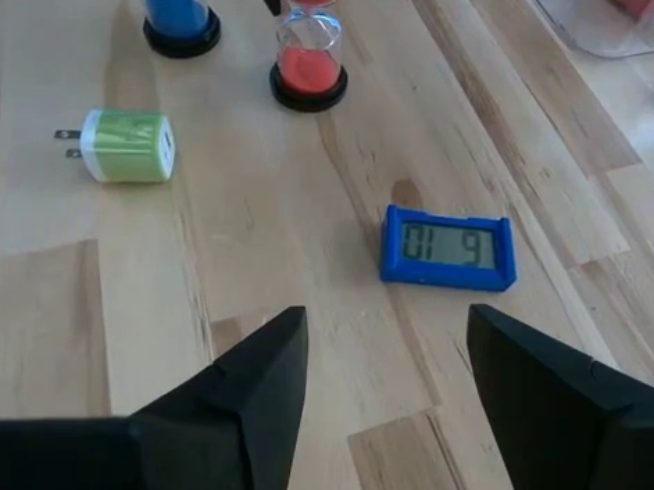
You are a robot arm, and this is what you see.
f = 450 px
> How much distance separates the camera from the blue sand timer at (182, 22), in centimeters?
~26.7 centimeters
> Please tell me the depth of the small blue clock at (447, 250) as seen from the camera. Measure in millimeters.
~213 millimeters
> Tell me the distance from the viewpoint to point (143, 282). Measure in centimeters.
~21.2 centimeters
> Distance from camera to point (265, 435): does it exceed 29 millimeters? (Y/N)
Y
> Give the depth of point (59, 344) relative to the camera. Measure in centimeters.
~19.7 centimeters
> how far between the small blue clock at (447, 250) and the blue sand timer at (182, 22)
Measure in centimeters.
~20.3 centimeters
